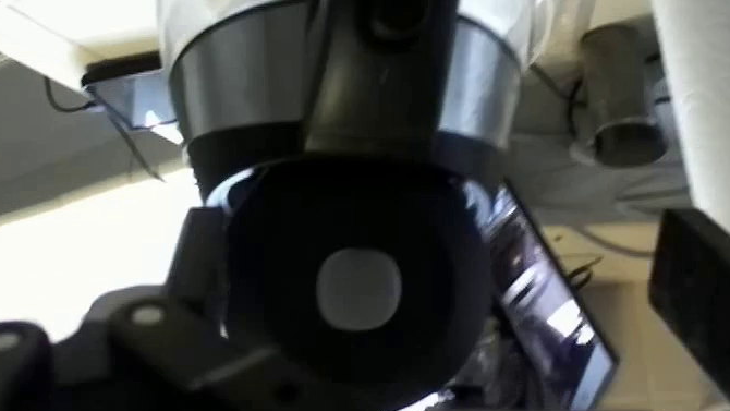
Question: Find the distance between point <210, 249> and the camera. In inches, please. Use a full sentence.
Answer: The distance between the lens and point <210, 249> is 5.4 inches.

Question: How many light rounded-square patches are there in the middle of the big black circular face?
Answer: There is one light patch in the middle of it.

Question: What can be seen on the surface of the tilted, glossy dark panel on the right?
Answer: It has bright, blurry reflections on it.

Question: what is distance of the spot seen at <357, 339> to the camera
In inches, please. Use a full sentence.
Answer: From where the picture was taken, the spot seen at <357, 339> is about 10.3 inches away.

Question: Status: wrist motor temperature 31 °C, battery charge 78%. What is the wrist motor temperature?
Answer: The wrist motor temperature is 31 °C.

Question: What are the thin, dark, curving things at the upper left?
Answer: Cables

Question: Is the separation between point <301, 124> and the camera under 4 inches?
Answer: no

Question: Let me check the distance from point <725, 327> to the spot seen at <357, 339>. In inches, please. Use a full sentence.
Answer: Taking depth into account, point <725, 327> and the spot seen at <357, 339> are 5.3 inches apart.

